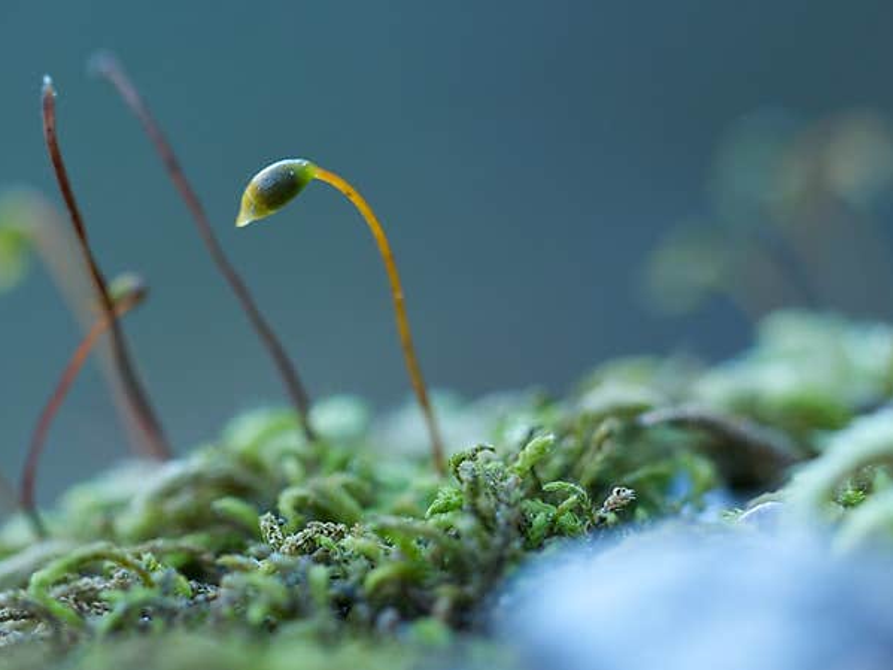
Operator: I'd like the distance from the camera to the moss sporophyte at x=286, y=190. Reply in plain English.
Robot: Roughly 43 mm from the viewpoint.
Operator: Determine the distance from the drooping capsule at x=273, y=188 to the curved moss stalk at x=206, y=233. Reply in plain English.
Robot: My estimate is 9 mm.
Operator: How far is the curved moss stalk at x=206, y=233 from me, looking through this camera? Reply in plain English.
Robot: Its depth is about 52 mm.
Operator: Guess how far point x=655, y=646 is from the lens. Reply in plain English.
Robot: That's 30 mm.
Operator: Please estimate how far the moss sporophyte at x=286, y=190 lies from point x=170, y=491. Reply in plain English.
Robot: Straight line: 11 mm.
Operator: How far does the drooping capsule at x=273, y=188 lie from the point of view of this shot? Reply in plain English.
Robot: Close to 43 mm.
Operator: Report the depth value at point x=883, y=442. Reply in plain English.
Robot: It's 37 mm away.
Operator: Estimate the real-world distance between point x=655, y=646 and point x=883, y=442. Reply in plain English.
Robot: Just about 11 mm.
